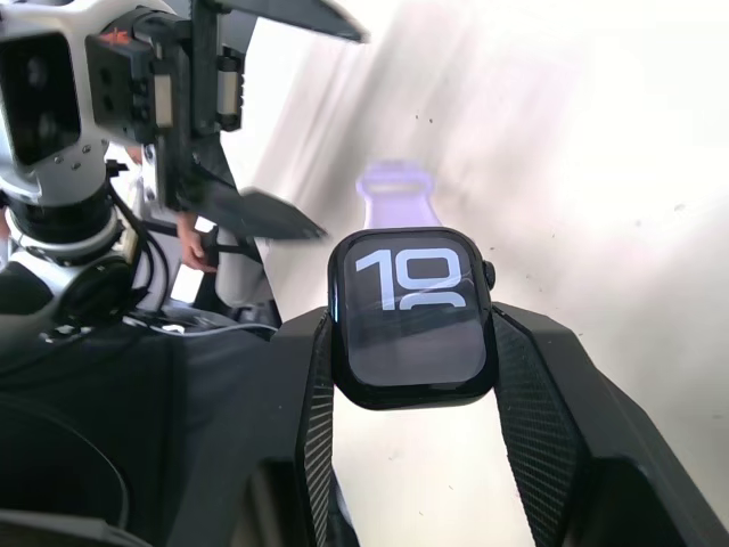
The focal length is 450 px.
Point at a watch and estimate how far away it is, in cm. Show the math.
Location: (412, 317)
Opposite edges: (406, 227), (417, 408)
Size in the image = √((417 − 406)² + (408 − 227)²) = 181 px
Real size ≈ 4.0 cm
Depth = focal length × real size / size in the image = 450 × 4.0 / 181 = 9.9 cm
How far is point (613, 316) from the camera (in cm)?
12.3
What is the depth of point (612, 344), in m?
0.122
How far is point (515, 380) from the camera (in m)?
0.082
